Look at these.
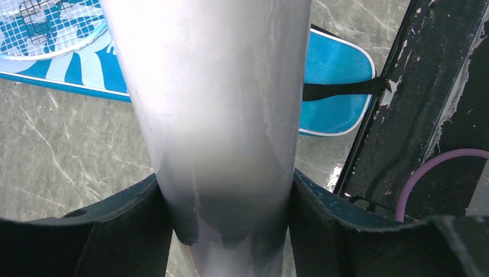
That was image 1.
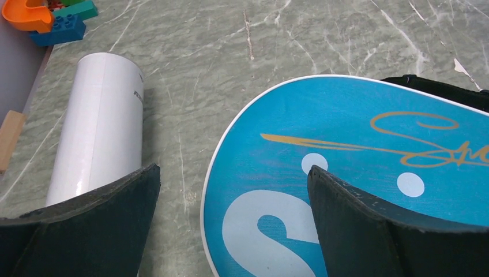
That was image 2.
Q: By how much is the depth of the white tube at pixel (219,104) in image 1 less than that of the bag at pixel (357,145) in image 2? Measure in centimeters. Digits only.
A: 13.8
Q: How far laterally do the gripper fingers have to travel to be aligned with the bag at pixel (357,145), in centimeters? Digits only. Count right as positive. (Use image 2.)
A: 9.9
